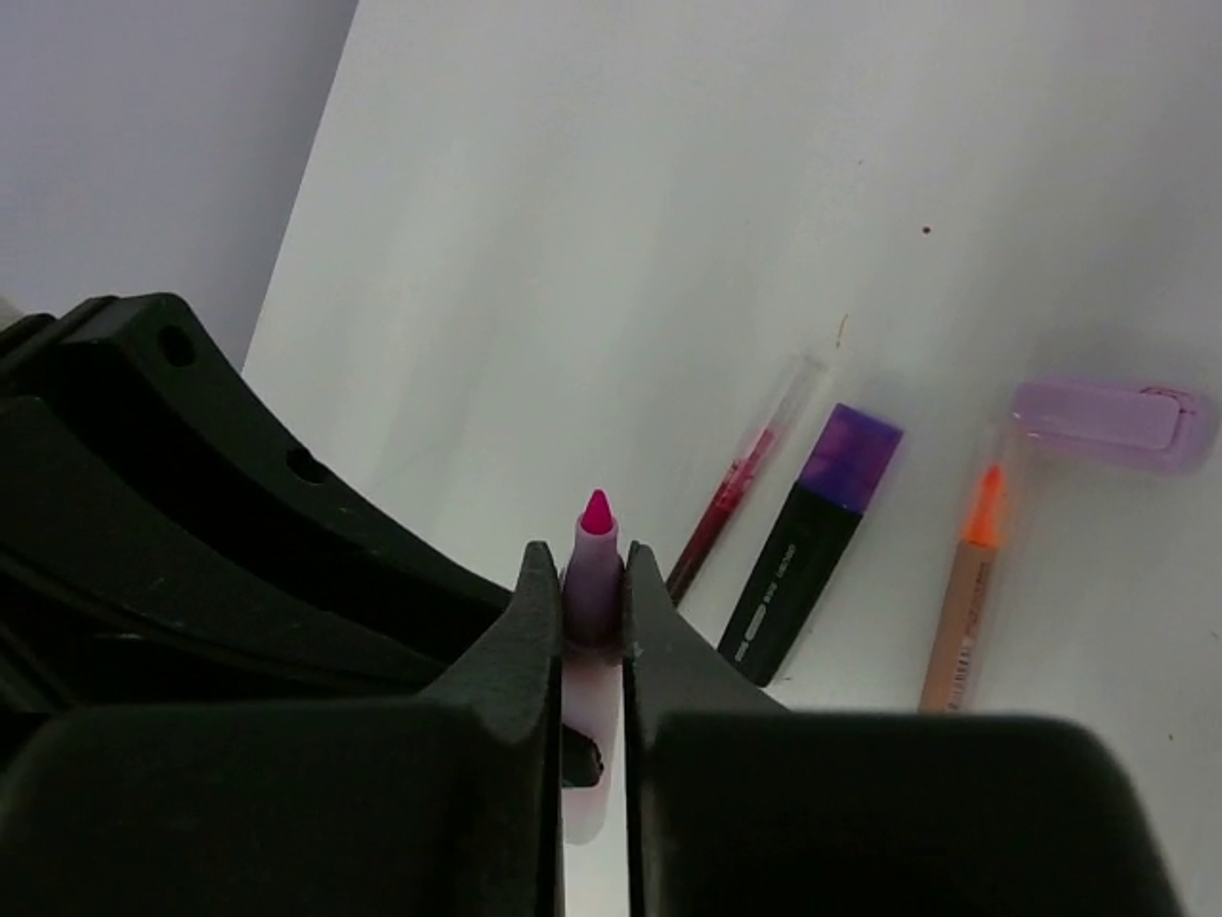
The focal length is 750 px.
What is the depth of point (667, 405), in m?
0.328
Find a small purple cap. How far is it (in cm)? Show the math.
Position in the image: (854, 447)
Edges: (828, 500), (869, 418)
Size in the image = sqrt((869 - 828)^2 + (500 - 418)^2) = 92 px
True size: about 3.1 cm
Distance from the camera = focal length * true size / size in the image = 750 * 3.1 / 92 = 25.3 cm
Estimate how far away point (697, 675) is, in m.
0.085
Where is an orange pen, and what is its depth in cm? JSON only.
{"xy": [951, 654], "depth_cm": 22.9}
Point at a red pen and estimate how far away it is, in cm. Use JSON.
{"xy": [787, 402], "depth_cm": 29.0}
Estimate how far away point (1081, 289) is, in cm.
23.0
